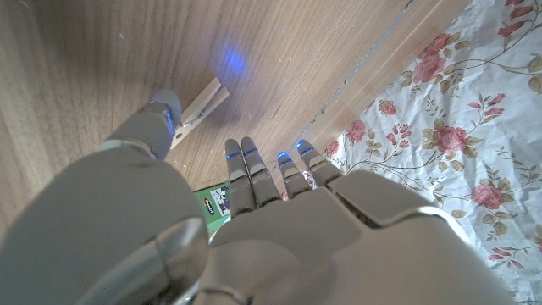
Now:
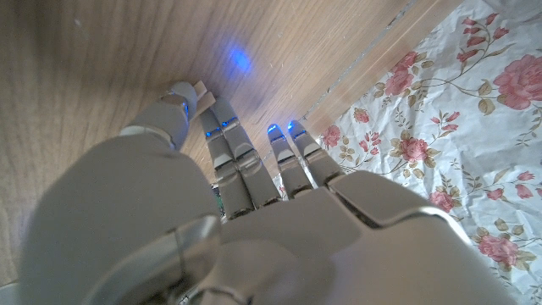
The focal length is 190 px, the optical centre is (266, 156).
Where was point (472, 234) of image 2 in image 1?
[529, 233]
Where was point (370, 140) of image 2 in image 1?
[399, 132]
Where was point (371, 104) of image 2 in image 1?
[398, 95]
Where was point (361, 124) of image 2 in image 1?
[388, 116]
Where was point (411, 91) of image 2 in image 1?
[443, 77]
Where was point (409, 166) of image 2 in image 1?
[445, 158]
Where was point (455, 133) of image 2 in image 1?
[500, 118]
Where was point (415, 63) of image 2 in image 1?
[447, 46]
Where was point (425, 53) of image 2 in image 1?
[459, 33]
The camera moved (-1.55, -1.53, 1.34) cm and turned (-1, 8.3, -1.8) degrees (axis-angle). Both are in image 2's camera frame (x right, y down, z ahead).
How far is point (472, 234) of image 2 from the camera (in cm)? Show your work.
In image 1: (529, 233)
Lens distortion: small, but non-square pixels can throw off triangulation
Depth by eye ≈ 41.7 cm
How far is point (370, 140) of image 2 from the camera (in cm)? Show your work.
In image 1: (399, 132)
Lens distortion: small
With the camera's turn undone = (399, 132) rotated by (1, -8.3, 1.8) degrees = (362, 134)
Shift in x = 362 − 370 = -8 px, too small to triangulate
Depth by eye ≈ 52.1 cm
